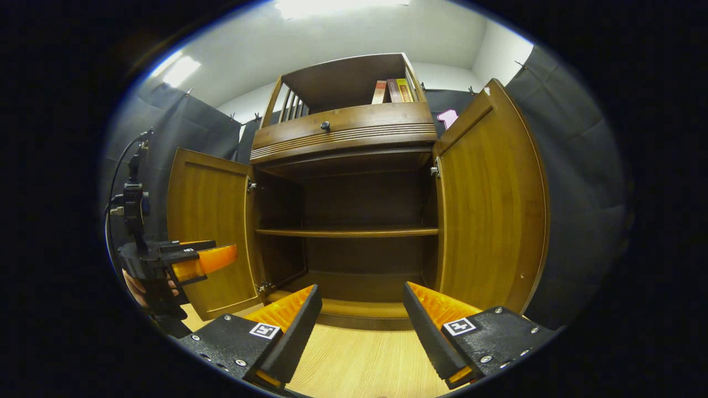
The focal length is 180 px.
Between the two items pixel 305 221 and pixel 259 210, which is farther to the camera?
pixel 305 221

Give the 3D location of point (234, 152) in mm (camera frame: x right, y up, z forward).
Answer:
(-1073, 514, 1243)

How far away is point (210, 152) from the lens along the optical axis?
0.98 meters

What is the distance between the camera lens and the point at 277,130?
52.0cm

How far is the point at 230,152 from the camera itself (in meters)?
1.19

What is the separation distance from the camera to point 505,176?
15.5 cm

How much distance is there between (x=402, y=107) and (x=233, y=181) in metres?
0.59

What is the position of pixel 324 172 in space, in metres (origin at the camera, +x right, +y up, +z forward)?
(-0.123, 0.141, 0.701)

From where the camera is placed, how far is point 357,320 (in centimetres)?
53.9

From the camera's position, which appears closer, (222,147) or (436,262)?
(436,262)

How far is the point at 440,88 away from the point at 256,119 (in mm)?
1653

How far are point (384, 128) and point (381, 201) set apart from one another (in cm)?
44.9

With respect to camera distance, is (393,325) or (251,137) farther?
(251,137)

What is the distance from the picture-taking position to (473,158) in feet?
0.77

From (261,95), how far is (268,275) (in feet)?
7.01

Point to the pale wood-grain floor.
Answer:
(359,365)

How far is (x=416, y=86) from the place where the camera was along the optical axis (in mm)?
464

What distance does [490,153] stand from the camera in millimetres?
180
